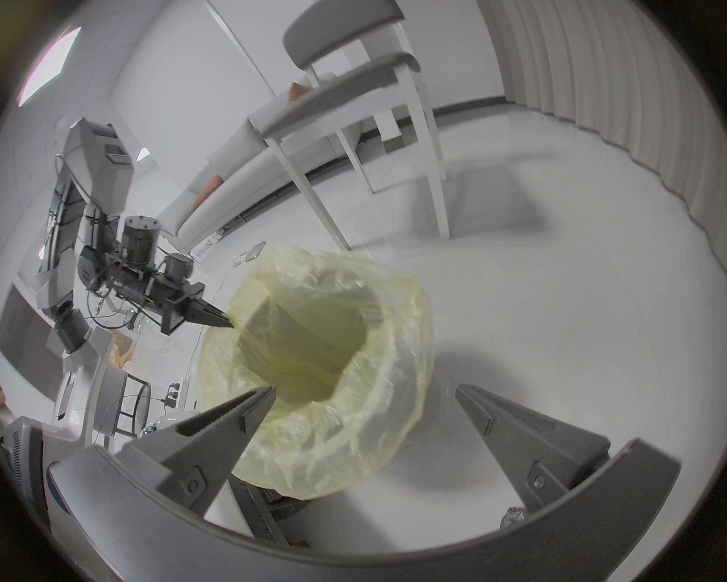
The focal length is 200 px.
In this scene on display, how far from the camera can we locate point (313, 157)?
1155 millimetres

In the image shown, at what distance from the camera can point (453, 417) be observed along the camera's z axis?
279 millimetres

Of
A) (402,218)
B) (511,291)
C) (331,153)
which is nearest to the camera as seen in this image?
(511,291)

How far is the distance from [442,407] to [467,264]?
32.0cm

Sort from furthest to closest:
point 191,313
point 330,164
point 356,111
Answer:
1. point 330,164
2. point 356,111
3. point 191,313

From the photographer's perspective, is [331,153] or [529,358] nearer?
[529,358]

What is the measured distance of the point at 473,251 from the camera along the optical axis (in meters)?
0.447

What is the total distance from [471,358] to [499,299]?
0.137 metres

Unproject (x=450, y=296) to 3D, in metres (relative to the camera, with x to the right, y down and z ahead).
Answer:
(0.192, 0.010, 0.410)

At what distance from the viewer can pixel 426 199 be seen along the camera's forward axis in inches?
25.87

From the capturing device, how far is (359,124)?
1.306 meters

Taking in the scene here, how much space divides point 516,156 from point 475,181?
295mm

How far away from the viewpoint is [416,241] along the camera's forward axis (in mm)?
554

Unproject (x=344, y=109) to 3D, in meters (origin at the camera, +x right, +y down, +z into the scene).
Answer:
(-0.035, -0.350, 0.294)

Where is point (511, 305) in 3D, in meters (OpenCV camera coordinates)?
(0.296, 0.029, 0.334)

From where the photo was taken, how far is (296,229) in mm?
986

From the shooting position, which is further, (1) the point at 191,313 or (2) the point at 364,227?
(2) the point at 364,227

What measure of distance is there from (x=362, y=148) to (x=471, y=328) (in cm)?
177.1

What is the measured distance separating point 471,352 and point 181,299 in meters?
0.479

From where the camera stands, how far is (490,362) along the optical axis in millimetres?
300

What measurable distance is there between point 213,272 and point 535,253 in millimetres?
1845

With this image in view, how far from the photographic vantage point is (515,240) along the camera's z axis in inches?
16.00

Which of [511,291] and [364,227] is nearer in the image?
[511,291]
